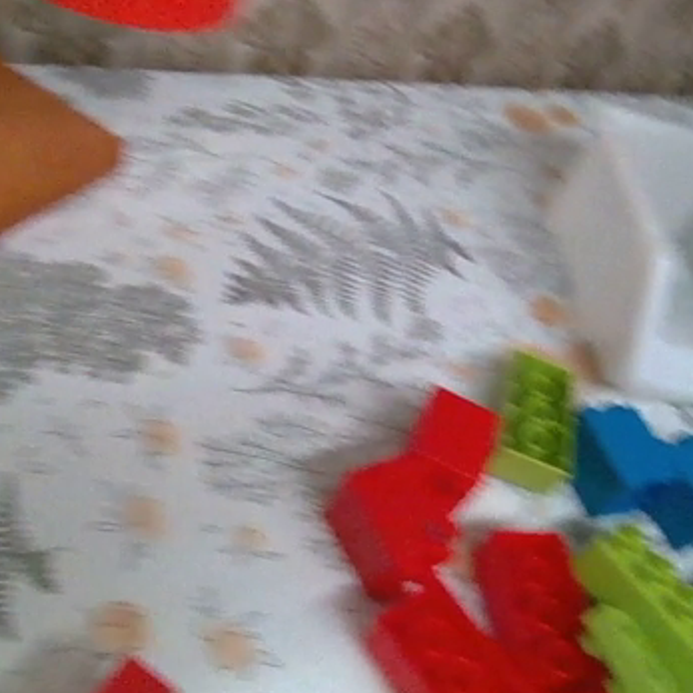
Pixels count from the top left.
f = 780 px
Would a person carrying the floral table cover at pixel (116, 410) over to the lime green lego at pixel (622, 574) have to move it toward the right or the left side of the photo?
Right
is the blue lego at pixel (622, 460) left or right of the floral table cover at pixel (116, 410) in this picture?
Right
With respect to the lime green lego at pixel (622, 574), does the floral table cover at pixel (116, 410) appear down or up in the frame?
Up
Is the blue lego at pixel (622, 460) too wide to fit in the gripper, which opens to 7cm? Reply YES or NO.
NO
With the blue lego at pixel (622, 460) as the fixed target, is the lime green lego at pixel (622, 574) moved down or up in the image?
Up
